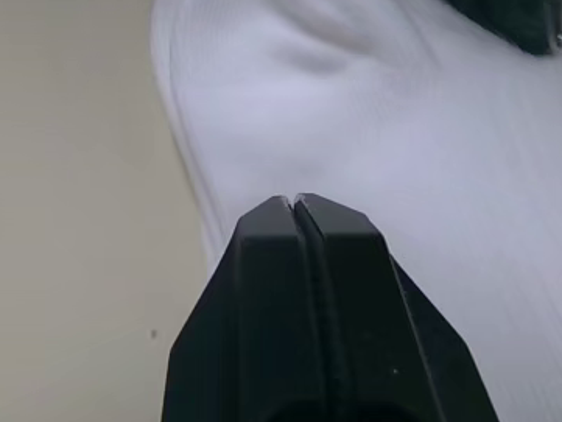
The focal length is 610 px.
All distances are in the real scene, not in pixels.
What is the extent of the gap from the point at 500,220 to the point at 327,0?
0.05 m

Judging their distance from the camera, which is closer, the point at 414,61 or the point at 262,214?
the point at 262,214

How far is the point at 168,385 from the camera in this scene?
65mm

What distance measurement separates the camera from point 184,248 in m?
0.12

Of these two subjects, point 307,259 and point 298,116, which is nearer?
point 307,259

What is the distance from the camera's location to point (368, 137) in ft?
0.35

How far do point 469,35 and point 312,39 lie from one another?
0.03 metres

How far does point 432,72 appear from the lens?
0.375ft

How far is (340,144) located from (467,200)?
0.02 metres

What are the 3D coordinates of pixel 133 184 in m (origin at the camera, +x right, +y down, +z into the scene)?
(-0.030, -0.005, 0.121)

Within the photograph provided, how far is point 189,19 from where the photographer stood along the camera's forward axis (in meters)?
0.12

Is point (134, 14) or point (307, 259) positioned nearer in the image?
point (307, 259)

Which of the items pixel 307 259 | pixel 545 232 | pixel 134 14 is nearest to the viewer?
pixel 307 259

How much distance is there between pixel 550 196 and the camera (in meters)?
0.10

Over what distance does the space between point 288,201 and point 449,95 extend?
0.04 meters

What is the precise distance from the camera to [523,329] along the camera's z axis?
89 mm

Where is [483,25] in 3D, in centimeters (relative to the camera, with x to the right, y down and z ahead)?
(4.0, -3.6, 12.0)

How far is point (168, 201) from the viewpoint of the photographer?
0.12 m

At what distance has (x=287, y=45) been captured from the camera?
0.382 feet

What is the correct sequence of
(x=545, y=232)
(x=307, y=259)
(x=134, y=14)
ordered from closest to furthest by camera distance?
(x=307, y=259)
(x=545, y=232)
(x=134, y=14)

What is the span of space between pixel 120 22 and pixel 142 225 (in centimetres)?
5.6

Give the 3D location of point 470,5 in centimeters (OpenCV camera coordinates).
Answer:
(3.7, -4.0, 11.8)

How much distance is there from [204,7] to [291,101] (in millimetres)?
30
